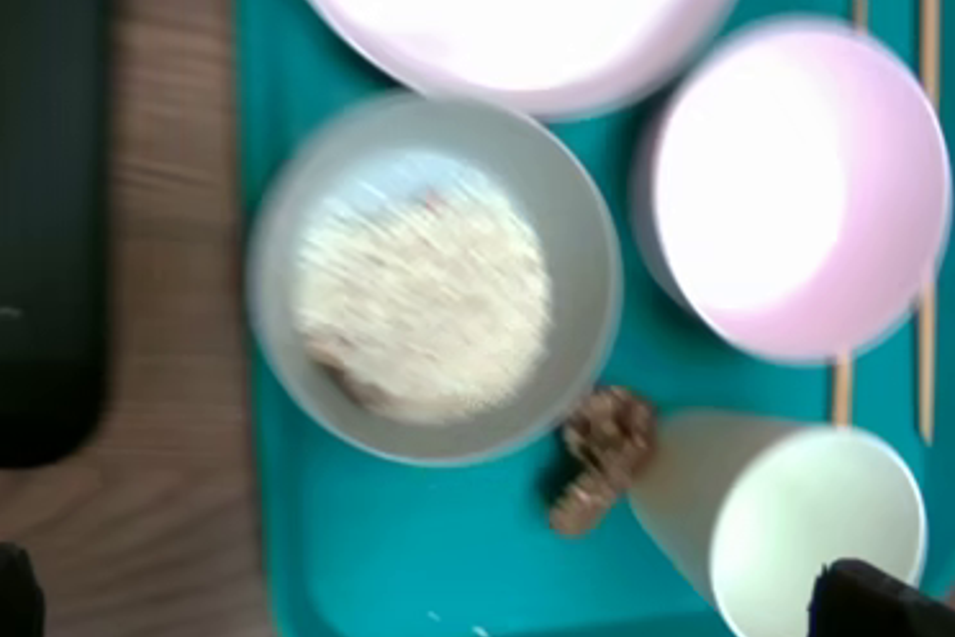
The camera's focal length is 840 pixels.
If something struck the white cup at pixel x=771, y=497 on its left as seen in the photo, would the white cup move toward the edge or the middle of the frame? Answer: The edge
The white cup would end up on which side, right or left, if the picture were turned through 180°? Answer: Left
